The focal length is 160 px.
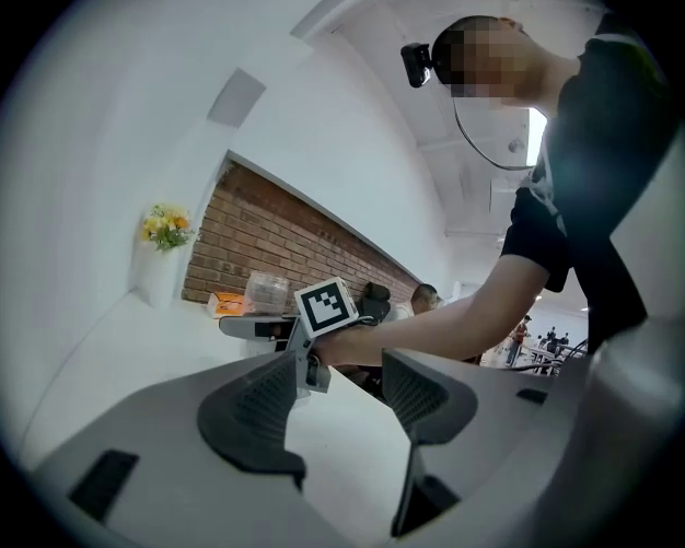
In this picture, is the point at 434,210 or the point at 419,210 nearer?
the point at 419,210

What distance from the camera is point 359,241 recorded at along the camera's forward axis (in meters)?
1.426

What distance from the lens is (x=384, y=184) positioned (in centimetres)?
135.2

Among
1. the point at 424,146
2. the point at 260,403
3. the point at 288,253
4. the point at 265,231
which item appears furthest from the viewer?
the point at 424,146

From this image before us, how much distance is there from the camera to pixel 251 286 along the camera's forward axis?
0.723 feet

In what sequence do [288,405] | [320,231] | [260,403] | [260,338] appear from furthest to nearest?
[320,231] → [260,338] → [288,405] → [260,403]

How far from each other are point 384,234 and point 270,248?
1.004 m

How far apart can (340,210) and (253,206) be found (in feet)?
1.761

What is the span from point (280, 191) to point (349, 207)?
0.468m

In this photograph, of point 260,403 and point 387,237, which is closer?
point 260,403

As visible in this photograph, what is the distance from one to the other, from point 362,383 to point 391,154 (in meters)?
2.333

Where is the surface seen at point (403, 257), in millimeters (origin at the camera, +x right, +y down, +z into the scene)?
(697, -189, 1831)

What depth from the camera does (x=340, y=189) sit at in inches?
39.86

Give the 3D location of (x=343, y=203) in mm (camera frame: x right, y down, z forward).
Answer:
(4, -466, 1048)

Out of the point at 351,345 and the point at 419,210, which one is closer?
the point at 351,345

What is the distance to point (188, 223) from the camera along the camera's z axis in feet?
1.273

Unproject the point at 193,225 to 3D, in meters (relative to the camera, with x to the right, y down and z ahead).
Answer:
(-0.586, -0.190, 0.503)

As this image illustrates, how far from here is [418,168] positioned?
6.048 ft

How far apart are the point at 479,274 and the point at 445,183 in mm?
2930

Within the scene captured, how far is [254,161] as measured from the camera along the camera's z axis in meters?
0.610

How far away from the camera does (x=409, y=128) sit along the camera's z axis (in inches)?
61.73

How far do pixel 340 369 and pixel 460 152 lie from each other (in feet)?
10.274

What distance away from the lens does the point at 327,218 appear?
1.140m
